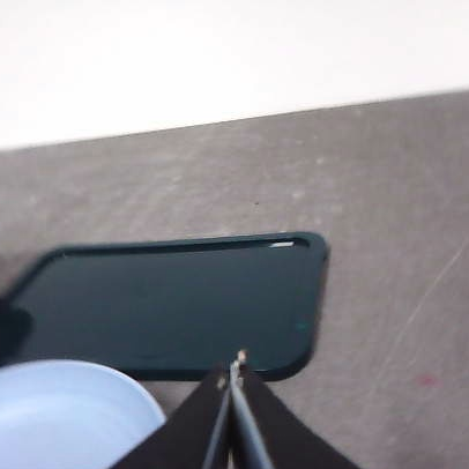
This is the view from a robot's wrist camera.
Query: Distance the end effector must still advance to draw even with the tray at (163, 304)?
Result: The tray at (163, 304) is 0.242 metres ahead.
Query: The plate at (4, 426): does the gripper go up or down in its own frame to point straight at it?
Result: It's down.
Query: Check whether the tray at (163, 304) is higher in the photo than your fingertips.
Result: Yes.
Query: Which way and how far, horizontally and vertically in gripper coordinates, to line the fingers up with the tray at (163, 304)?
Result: Go 0.050 metres to the left and 0.085 metres down.
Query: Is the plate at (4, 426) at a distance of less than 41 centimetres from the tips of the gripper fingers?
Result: Yes
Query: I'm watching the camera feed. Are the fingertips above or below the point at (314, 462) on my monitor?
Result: In the picture, the fingertips are above the point at (314, 462).
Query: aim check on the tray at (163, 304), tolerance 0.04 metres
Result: No
